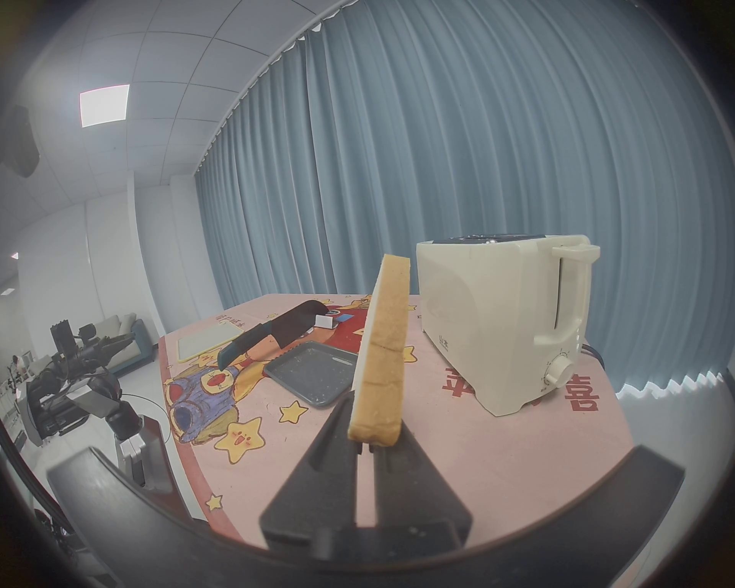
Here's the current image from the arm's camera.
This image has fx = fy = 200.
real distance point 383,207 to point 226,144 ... 2416 millimetres
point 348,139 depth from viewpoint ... 1003 millimetres
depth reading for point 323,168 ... 1136 millimetres
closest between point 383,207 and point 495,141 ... point 495,141
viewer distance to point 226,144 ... 1776 millimetres
